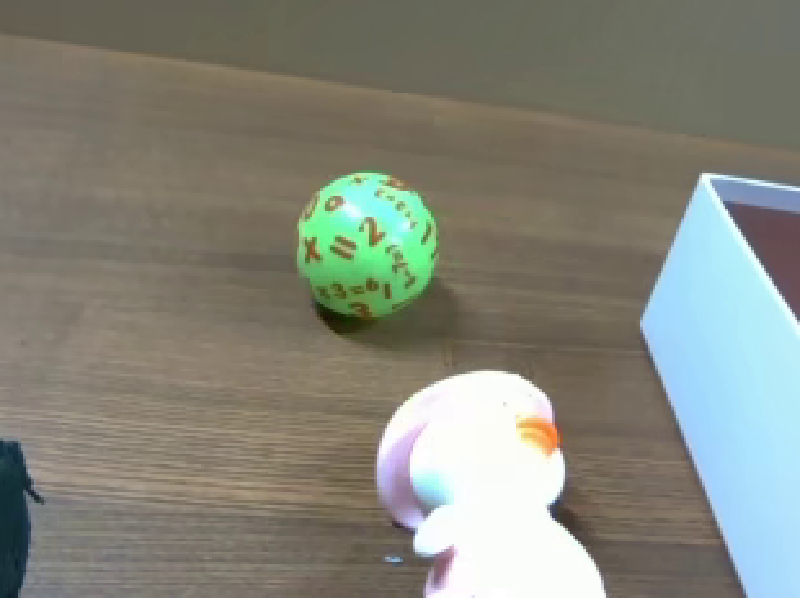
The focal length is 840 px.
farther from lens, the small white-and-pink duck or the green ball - The green ball
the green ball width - 0.060 m
